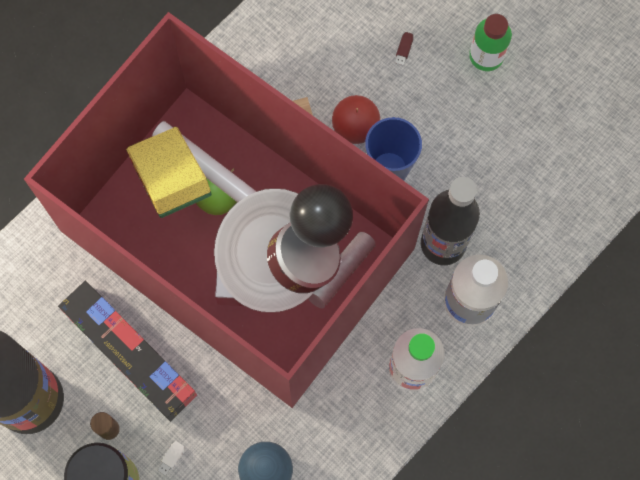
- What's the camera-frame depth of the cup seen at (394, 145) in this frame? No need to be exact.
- 6 ft.
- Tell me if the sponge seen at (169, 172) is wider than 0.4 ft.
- No.
